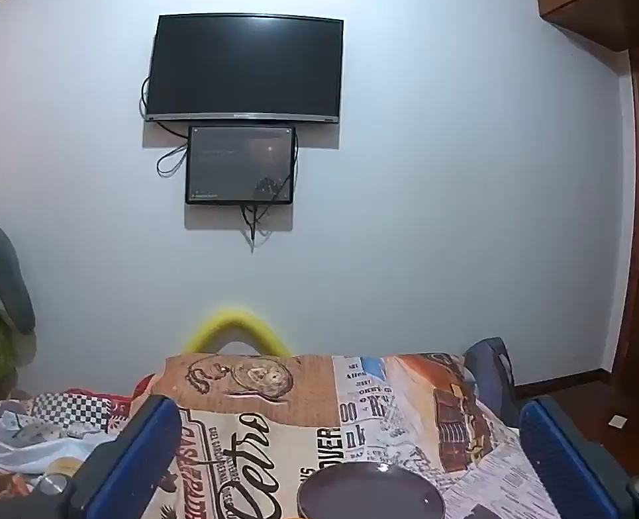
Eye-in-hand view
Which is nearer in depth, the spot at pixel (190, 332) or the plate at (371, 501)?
plate at (371, 501)
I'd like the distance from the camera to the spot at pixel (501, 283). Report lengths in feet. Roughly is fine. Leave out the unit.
6
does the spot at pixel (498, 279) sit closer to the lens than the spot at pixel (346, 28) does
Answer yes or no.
no
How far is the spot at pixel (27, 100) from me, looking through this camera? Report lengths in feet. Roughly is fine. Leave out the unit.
4
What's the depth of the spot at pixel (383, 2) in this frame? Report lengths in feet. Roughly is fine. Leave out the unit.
5
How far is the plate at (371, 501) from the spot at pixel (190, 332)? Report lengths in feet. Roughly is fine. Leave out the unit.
4
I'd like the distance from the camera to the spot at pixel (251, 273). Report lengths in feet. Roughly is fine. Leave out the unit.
5
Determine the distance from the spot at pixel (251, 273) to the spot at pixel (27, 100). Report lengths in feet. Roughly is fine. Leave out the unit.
4
